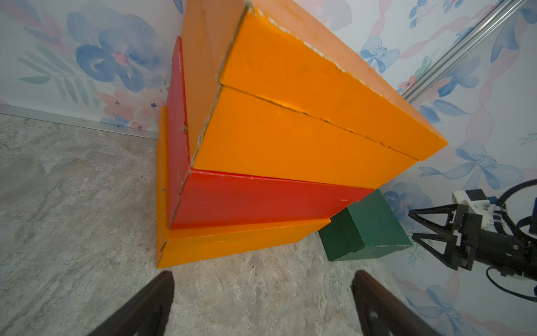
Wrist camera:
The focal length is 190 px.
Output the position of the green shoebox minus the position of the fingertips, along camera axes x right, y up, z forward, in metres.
0.244, -0.093, 0.364
